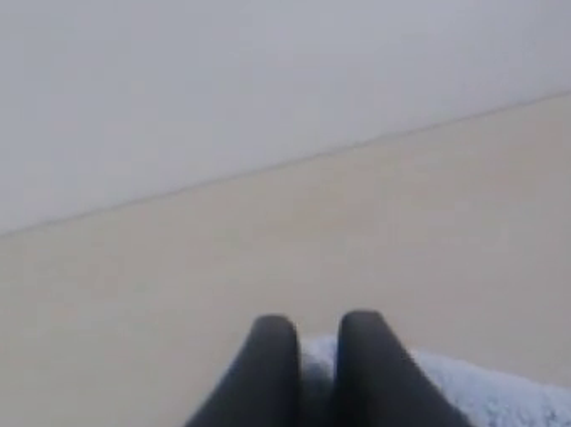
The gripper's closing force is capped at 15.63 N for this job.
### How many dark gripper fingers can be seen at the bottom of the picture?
Two fingers

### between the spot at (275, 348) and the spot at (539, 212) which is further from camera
the spot at (539, 212)

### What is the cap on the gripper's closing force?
The closing force is capped at 15.63 N.

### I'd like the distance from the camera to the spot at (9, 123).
about 713 millimeters

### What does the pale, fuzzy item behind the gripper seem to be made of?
It seems to be made of a soft, fluffy fabric.

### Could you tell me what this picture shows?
A blurry close view shows two dark gripper fingers in front of a fluffy, pale bluish-white item, with a plain beige surface and a pale grey area behind.

